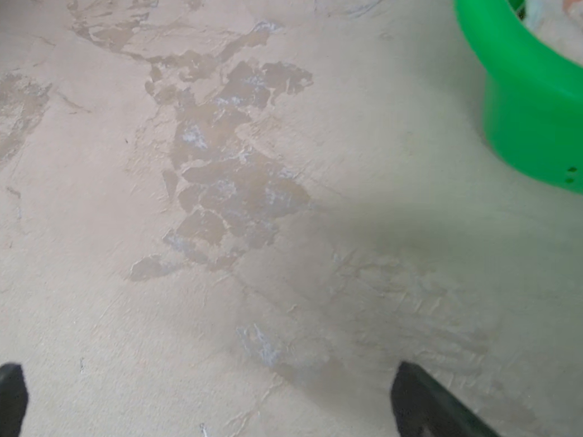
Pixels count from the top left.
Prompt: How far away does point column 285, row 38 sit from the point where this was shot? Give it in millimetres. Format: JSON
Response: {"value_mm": 273}

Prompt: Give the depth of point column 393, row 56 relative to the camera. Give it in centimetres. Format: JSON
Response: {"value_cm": 25.9}

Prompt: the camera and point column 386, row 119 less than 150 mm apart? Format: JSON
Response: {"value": false}

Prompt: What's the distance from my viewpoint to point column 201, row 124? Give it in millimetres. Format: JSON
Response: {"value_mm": 253}

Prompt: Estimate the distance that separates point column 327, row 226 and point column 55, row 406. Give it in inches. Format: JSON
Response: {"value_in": 7.0}

